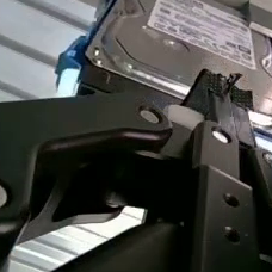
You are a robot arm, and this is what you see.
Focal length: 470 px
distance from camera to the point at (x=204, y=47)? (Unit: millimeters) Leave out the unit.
240
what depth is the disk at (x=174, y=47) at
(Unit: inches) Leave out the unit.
9.0
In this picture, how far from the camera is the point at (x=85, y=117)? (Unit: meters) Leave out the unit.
0.101
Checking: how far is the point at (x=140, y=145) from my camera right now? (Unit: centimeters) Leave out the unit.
10.7
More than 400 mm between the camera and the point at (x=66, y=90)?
nope
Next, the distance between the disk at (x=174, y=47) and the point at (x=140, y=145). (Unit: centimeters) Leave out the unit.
13.1
